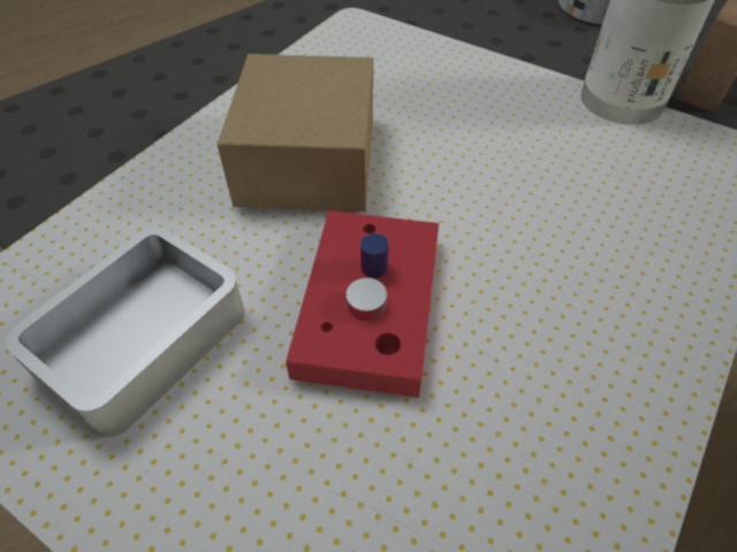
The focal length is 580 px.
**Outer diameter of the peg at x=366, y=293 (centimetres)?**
2.3 cm

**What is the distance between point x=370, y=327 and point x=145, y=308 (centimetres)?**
14.0 cm

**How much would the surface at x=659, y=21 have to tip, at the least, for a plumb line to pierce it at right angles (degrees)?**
90 deg

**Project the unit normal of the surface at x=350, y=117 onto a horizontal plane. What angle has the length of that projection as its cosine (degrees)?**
90 deg

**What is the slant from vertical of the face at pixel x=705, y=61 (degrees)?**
0 deg

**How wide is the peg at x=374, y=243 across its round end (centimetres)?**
1.7 cm

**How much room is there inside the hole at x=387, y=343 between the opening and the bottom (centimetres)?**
1.4 cm

